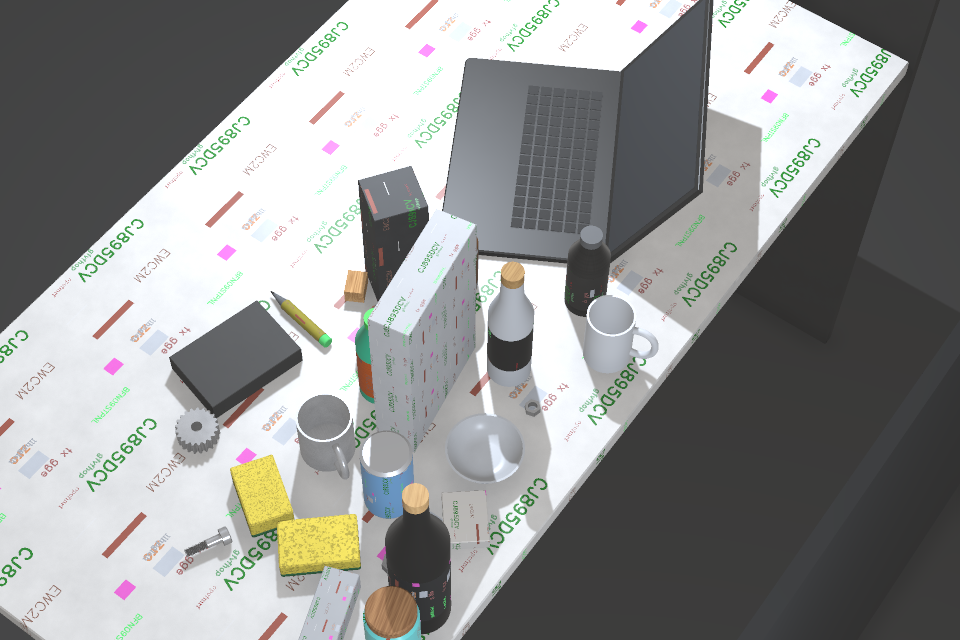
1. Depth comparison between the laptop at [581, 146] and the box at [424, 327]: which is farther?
the laptop
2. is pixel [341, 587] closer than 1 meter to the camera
no
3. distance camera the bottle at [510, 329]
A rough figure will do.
2.3 meters
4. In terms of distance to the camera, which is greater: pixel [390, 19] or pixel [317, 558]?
pixel [390, 19]
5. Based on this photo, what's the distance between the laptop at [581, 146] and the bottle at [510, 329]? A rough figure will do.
0.4 meters
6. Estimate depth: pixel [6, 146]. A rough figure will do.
3.6 meters
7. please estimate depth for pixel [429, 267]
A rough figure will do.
2.1 meters
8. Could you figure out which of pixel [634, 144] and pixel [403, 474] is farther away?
pixel [634, 144]
